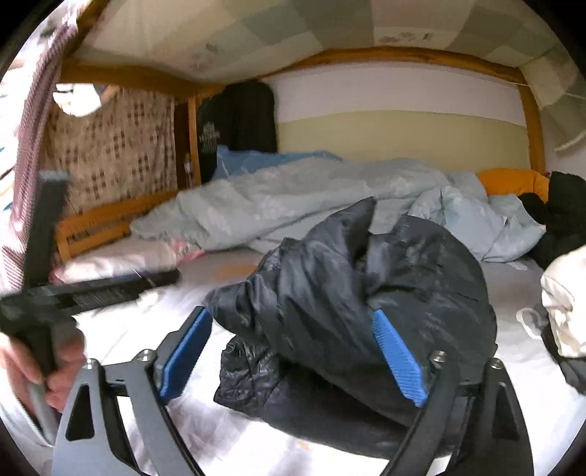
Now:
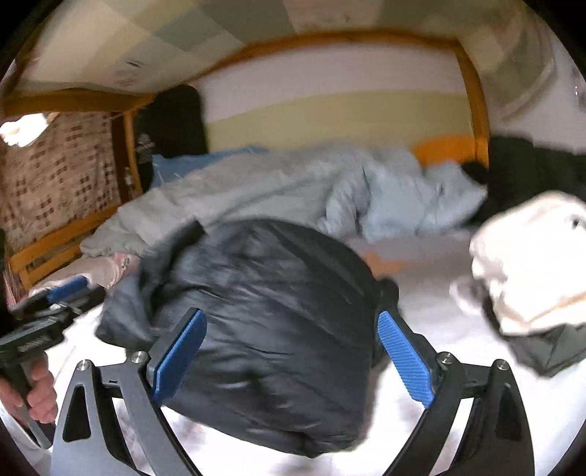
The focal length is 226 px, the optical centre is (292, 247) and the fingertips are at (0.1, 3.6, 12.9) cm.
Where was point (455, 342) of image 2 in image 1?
[524, 362]
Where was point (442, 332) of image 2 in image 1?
[514, 353]
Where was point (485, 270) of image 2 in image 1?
[552, 301]
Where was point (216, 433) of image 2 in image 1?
[324, 449]
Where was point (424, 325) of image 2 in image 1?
[499, 346]
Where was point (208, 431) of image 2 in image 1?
[313, 447]
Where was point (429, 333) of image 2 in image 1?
[501, 353]
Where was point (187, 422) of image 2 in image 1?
[288, 438]
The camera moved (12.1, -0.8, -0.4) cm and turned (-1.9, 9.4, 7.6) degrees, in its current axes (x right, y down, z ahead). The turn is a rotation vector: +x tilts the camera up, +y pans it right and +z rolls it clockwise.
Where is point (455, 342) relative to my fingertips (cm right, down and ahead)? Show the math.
Same point in image 1: (524, 362)
Lens distortion: too large to triangulate
Depth ≈ 23.1 cm
Right of the camera ≈ 22.4 cm
Down from the camera ≈ 13.2 cm
From the fingertips = (right, down, depth) − fingertips = (22.4, 13.2, 23.1) − (0.1, 3.6, 12.9) = (22.3, 9.6, 10.2) cm
Would the fingertips close on that exact spot? no
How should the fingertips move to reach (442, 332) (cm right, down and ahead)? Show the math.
Same point in image 1: (514, 353)
Lens distortion: too large to triangulate
Depth ≈ 25.7 cm
Right of the camera ≈ 21.7 cm
Down from the camera ≈ 12.3 cm
From the fingertips = (right, down, depth) − fingertips = (21.7, 12.3, 25.7) − (0.1, 3.6, 12.9) = (21.6, 8.7, 12.8) cm
Would the fingertips close on that exact spot? no
